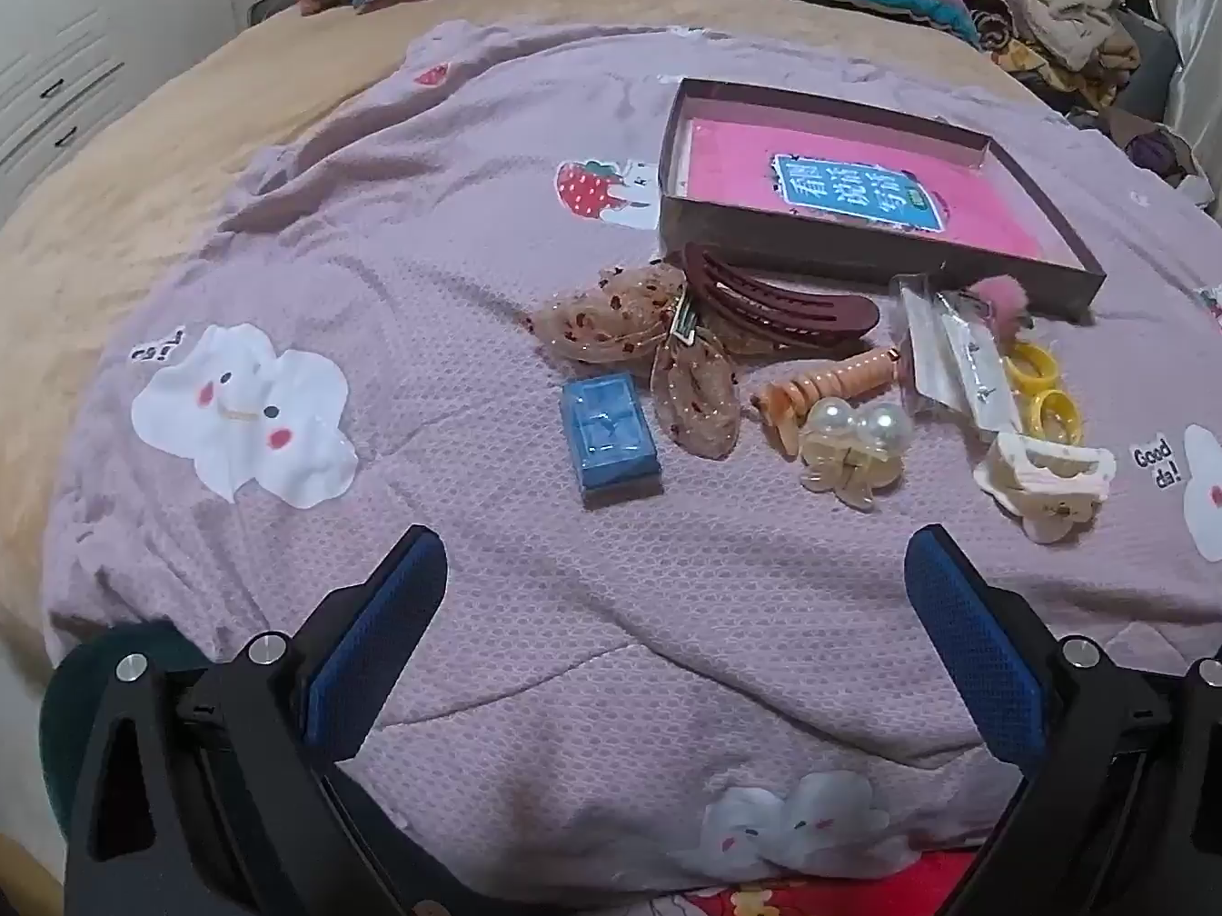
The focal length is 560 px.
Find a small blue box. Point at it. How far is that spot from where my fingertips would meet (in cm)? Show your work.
Where the fingertips would meet: at (671, 526), depth ≈ 13.1 cm
Small blue box: at (610, 443), depth ≈ 20.6 cm
Ahead = object depth − fingertip depth = 20.6 − 13.1 = 7.5 cm
Right of the fingertips ≈ -2.3 cm
Down from the fingertips ≈ -1.2 cm
Distance = √(ahead² + right² + down²) = √(7.5² + (-2.3)² + (-1.2)²) = 7.9 cm
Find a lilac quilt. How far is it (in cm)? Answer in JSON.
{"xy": [696, 684], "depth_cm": 16.9}
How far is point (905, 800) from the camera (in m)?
0.15
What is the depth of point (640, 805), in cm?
14.5
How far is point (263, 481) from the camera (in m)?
0.19
